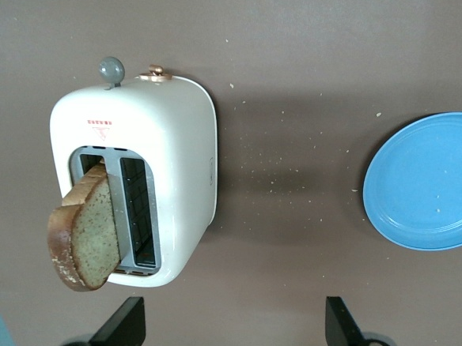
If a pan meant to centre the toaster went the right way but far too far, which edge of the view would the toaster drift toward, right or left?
right

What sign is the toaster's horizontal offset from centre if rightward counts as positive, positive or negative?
negative

